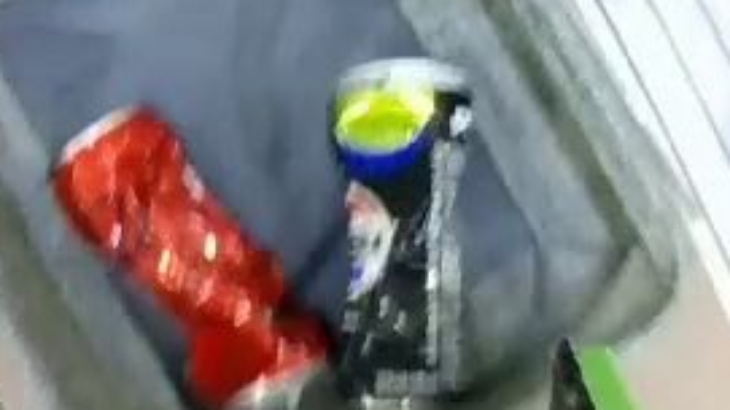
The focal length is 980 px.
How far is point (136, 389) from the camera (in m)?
0.387
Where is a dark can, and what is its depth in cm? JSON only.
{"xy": [405, 109], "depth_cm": 35.3}
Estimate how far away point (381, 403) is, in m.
0.337
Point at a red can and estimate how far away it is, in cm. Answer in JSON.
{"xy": [136, 200], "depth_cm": 35.9}
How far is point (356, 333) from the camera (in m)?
0.342
